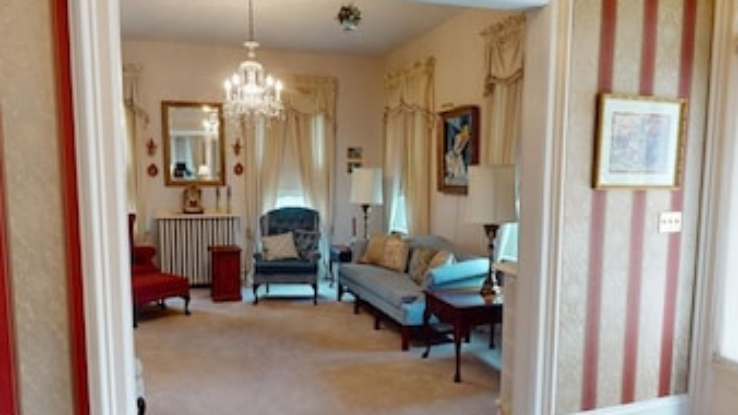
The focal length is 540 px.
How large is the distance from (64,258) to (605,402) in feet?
8.41

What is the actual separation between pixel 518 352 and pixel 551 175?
0.89 meters

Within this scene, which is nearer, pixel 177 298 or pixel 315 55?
pixel 177 298

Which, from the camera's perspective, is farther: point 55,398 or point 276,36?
point 276,36

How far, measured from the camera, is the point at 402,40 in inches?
241

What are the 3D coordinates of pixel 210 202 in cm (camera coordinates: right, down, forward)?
(-195, -6, 651)

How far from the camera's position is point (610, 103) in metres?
2.56

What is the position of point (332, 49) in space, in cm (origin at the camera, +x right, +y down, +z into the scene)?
(-44, -187, 646)

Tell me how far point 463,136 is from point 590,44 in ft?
8.22

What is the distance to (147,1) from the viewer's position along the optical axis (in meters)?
4.64

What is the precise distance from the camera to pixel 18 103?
1.76 meters

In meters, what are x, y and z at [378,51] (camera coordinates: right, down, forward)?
(0.10, -1.88, 6.62)

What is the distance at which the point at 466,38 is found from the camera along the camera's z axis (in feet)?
16.5

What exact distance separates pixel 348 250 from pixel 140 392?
3.58 meters

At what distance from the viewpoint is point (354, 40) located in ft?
19.9

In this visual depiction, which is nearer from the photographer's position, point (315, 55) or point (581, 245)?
point (581, 245)

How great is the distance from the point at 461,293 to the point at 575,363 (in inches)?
50.1

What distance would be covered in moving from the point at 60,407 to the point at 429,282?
274cm

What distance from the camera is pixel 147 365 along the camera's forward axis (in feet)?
12.6

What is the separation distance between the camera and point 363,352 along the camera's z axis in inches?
166

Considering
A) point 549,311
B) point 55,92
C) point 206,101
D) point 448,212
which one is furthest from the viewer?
point 206,101

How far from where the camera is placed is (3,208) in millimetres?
1763

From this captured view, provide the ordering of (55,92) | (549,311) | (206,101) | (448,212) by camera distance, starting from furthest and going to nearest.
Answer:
(206,101) → (448,212) → (549,311) → (55,92)
